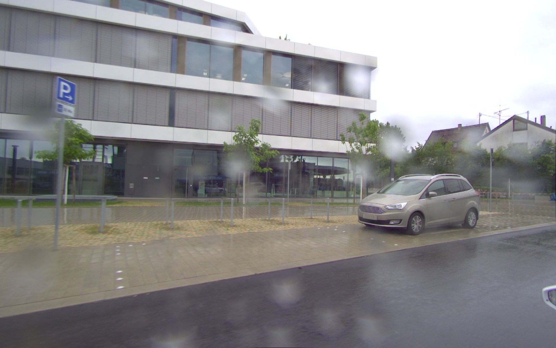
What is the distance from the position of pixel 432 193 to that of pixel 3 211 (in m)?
14.6

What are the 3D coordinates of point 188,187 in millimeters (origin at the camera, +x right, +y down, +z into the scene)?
(-7793, 900, 24248)

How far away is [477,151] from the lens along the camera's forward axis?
1403 inches

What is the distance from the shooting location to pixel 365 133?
1842 centimetres

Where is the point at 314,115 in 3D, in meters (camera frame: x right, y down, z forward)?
(3.23, -5.44, 26.86)

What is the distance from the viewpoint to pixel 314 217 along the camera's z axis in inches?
409

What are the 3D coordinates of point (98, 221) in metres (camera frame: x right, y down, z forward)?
(-5.36, 1.29, 8.38)

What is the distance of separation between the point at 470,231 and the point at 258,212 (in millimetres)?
7149

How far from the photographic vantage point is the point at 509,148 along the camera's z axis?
30.9m

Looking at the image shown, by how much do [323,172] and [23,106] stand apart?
174 feet

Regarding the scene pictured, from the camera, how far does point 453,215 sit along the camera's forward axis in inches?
345

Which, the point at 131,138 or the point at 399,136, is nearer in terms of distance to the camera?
the point at 131,138

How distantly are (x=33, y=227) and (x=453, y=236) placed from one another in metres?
10.8

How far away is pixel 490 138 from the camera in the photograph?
38.3m

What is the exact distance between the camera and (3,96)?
65.7ft

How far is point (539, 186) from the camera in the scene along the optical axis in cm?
3085

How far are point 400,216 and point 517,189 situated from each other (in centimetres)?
3245

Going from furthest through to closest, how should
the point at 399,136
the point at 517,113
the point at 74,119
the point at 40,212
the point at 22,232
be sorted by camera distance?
1. the point at 399,136
2. the point at 517,113
3. the point at 40,212
4. the point at 22,232
5. the point at 74,119

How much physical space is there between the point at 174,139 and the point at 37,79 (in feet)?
62.8

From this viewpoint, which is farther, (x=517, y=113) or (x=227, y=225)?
(x=517, y=113)

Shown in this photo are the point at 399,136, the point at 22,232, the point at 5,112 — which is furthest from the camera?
the point at 399,136

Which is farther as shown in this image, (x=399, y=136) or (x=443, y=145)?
(x=399, y=136)

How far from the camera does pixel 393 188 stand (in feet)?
25.6
